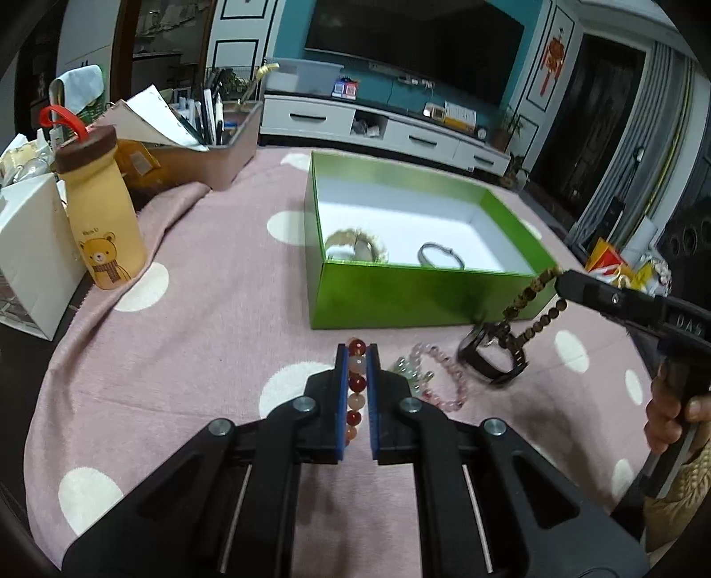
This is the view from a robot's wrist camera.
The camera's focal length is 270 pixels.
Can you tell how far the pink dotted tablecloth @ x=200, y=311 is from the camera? approximately 200 mm
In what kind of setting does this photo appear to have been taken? It appears to have been taken indoors, in a home living area.
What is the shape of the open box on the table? Rectangular
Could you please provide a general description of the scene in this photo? Two dark gripper jaws hold a beaded strand above a covered table, near an open box and several other pieces of jewellery. On the right, a hand operates another dark gripping device that holds a string of brown beads and a black, watch-like item. Behind the table, a large dark screen hangs on the wall above a white cabinet with drawers.
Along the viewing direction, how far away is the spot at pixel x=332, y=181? approximately 336 mm
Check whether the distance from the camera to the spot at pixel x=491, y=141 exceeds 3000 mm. no
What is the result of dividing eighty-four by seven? Twelve
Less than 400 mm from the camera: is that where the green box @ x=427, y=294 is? yes
